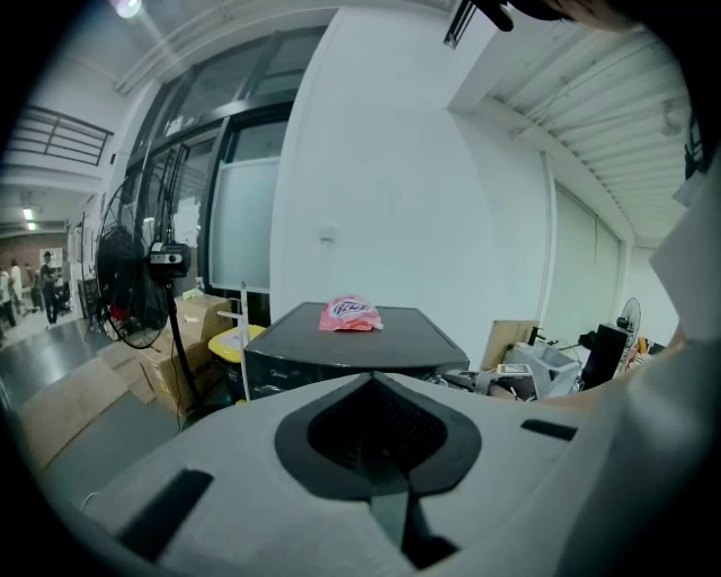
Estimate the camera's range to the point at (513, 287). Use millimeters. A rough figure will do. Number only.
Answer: 1135
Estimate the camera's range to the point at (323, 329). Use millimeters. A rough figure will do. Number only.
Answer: 533
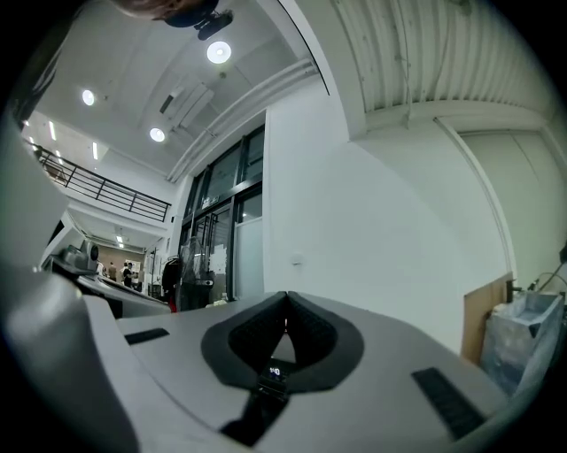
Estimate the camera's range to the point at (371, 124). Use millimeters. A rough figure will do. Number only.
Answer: 1066
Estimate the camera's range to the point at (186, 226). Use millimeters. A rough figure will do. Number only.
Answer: 3524
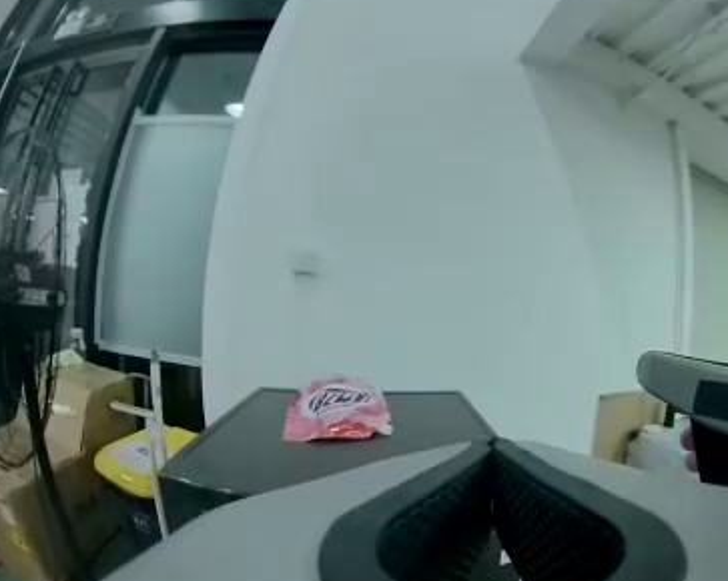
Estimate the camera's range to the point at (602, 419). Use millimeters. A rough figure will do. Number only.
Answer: 1078
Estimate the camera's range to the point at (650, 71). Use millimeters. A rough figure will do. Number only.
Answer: 990
